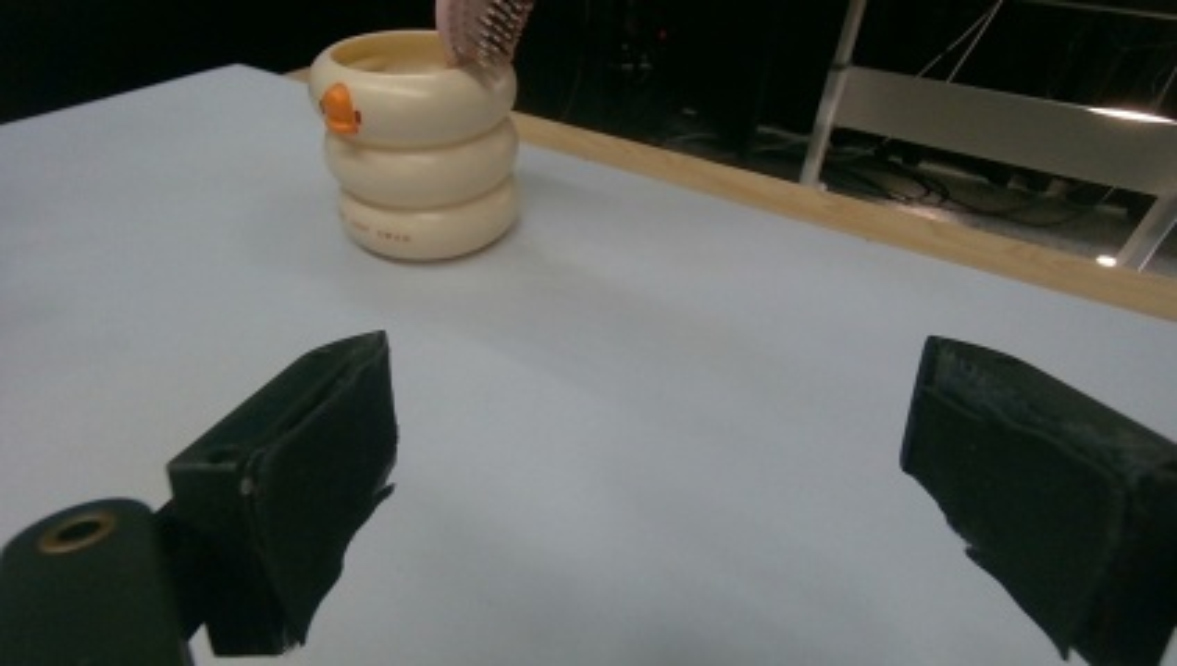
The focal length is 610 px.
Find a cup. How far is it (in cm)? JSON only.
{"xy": [415, 112], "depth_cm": 27.4}
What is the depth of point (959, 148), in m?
1.456
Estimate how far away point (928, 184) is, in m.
1.861
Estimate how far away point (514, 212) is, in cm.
34.4
